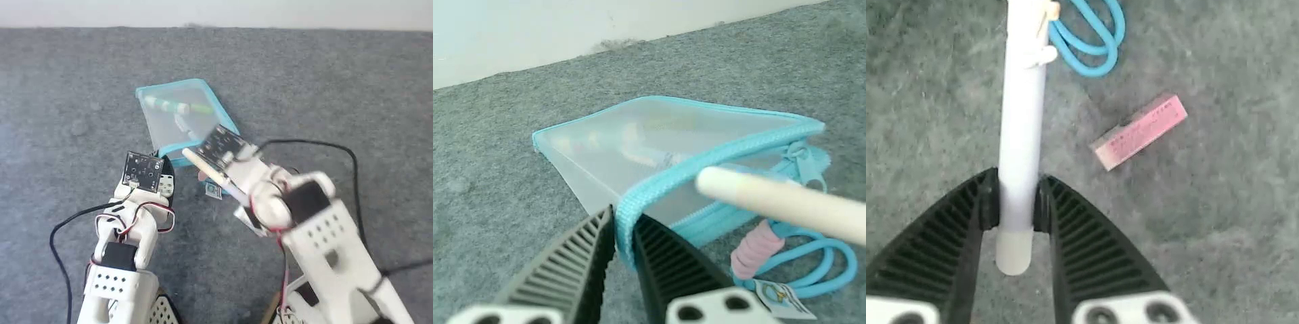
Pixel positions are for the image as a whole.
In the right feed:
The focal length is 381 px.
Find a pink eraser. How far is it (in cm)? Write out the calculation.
Pixel: (1139, 132)
Edge pixels: (1099, 158), (1180, 101)
Apparent span = √((1180 − 1099)² + (158 − 101)²) = 99 px
Real span ≈ 5.9 cm
Depth = focal length × real span / apparent span = 381 × 5.9 / 99 = 22.7 cm
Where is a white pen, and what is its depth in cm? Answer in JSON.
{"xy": [1026, 46], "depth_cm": 11.3}
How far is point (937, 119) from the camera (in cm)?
22.6
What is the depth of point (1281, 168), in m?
0.25
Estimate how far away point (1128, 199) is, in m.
0.24
